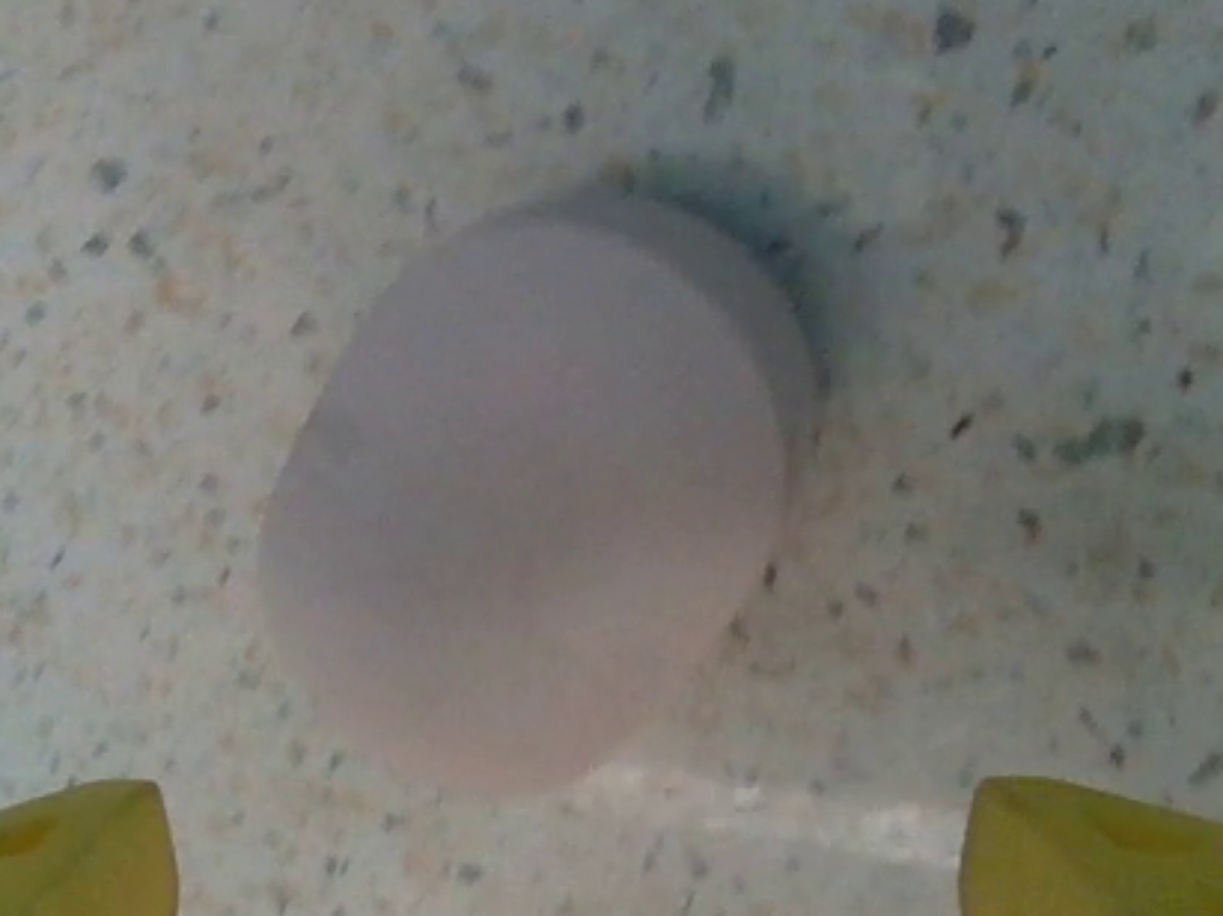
the pink charging case length = 6.0 cm
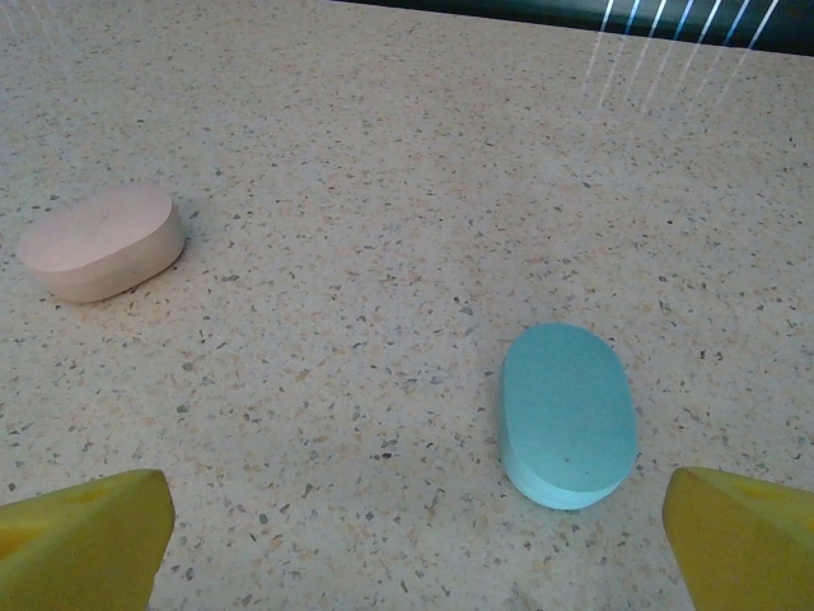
the teal case at pixel x=569, y=413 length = 6.0 cm
